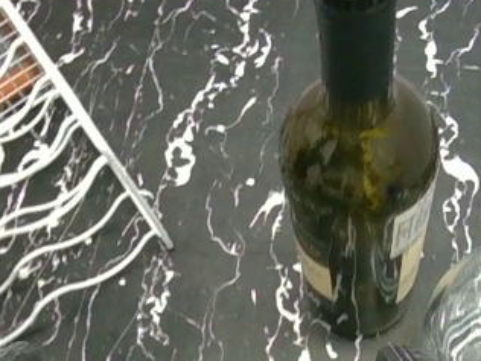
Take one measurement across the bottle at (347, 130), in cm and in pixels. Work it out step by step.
True size ≈ 6.9 cm
Opposite edges: (280, 130), (436, 130)
Size in pixels = 436 - 280 = 156 px
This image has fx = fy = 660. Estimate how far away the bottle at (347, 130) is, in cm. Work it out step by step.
Depth = focal length * true size / size in pixels = 660 * 6.9 / 156 = 29.2 cm
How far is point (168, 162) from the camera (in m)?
0.537
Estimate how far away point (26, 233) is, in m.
0.534
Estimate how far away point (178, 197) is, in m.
0.524
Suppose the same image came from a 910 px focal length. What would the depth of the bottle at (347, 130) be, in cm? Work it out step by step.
Depth = focal length * true size / size in pixels = 910 * 6.9 / 156 = 40.2 cm
